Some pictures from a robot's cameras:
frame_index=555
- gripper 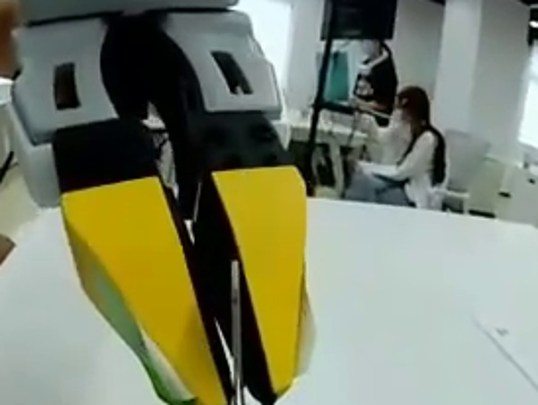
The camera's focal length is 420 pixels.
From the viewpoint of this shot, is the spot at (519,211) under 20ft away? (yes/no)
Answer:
Yes
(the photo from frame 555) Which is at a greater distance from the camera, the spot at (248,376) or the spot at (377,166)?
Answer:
The spot at (377,166)
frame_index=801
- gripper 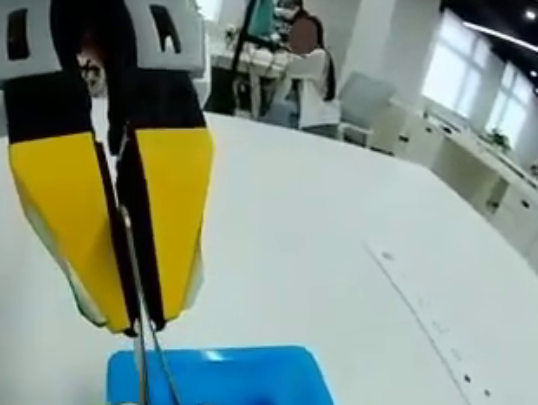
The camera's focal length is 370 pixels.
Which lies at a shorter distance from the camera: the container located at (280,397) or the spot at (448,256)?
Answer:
The container located at (280,397)
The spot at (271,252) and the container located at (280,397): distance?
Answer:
0.6ft
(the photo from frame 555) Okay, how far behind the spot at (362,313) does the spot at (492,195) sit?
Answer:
10.9ft
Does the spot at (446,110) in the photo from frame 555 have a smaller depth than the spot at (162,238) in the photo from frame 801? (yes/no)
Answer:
No
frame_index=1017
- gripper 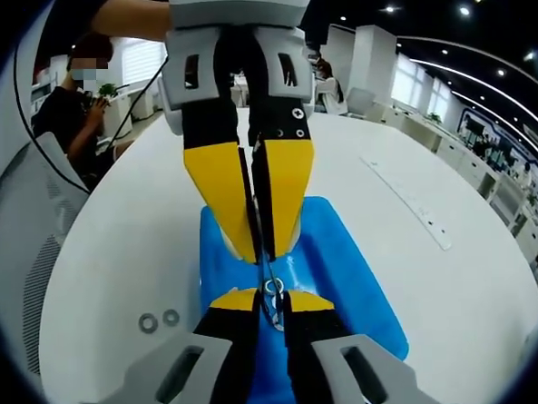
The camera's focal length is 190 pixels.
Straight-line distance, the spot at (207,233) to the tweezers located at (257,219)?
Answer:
0.3ft
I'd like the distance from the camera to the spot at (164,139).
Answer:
1.4ft
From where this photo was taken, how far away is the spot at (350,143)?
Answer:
1.6ft
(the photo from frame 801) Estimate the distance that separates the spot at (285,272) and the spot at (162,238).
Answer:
1.0ft
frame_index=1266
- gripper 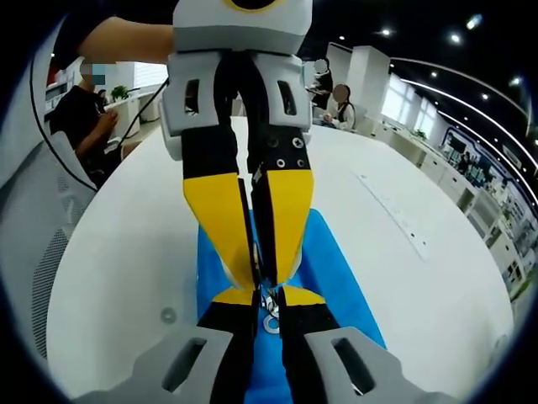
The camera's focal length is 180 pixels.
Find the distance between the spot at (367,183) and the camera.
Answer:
1.3ft
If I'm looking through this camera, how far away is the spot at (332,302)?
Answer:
0.5ft
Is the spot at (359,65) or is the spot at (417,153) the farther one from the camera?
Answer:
The spot at (359,65)
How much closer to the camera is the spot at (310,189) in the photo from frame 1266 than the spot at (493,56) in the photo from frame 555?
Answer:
12.0ft
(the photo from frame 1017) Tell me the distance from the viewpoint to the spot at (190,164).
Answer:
0.2ft
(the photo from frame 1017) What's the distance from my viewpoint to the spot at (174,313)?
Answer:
0.4ft
